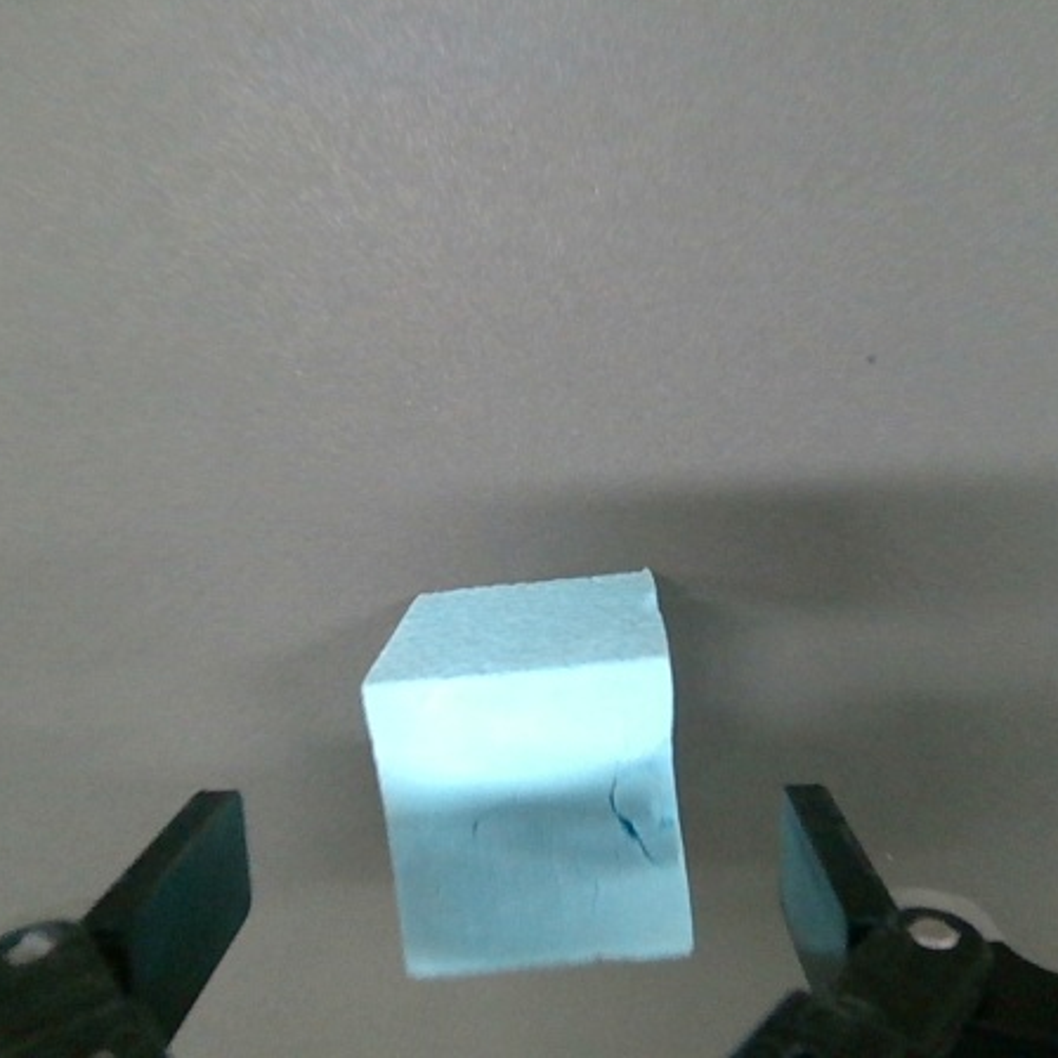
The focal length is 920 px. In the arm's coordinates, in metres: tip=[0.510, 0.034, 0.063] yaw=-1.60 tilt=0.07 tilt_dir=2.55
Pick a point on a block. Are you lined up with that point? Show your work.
Block: pixel (516, 702)
Where the gripper would land: (518, 839)
Gap right in the picture ≈ 0.000 m
Gap up in the picture ≈ 0.026 m
Picture right, in the arm's axes = (cos(yaw), sin(yaw)) = (cos(-1.60), sin(-1.60)) = (-0.029, -1.000)
Picture up, in the arm's axes = (-sin(yaw), cos(yaw)) = (1.000, -0.029)
Move = gap right × picture right + gap up × picture up = 0.000 × (-0.029, -1.000) + 0.026 × (1.000, -0.029) = (0.026, -0.001) m
New position = tip + move = (0.510, 0.034) + (0.026, -0.001) = (0.536, 0.033) m
Length of the move = √(0.026² + (-0.001)²) = 0.026 m
Lined up (within 0.02 m)? 0.026 ≥ 0.02, so no
